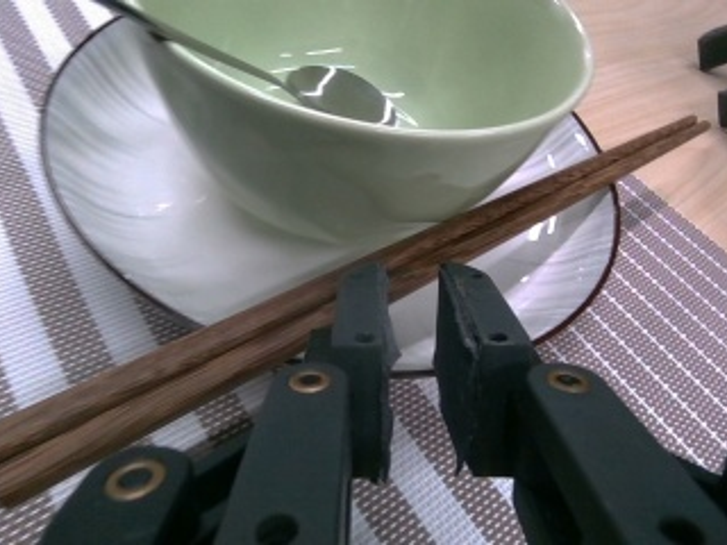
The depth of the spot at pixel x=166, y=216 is 6.0 inches.
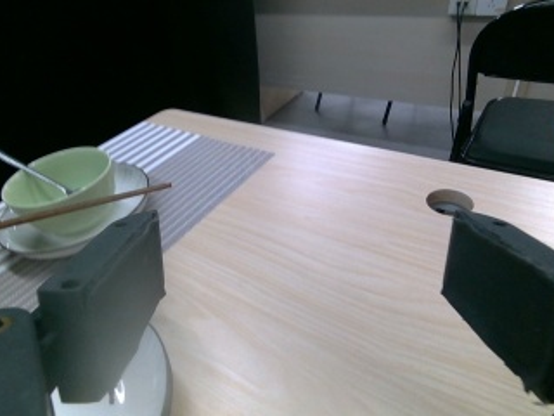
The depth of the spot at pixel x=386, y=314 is 12.7 inches.
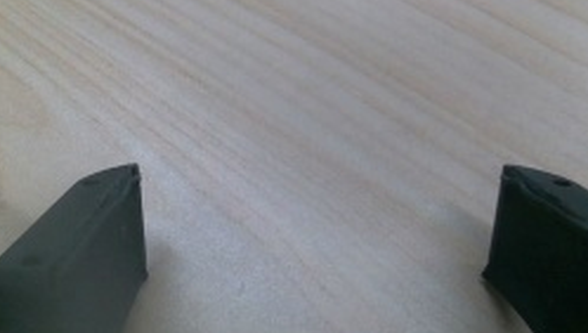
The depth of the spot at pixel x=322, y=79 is 5.1 inches.
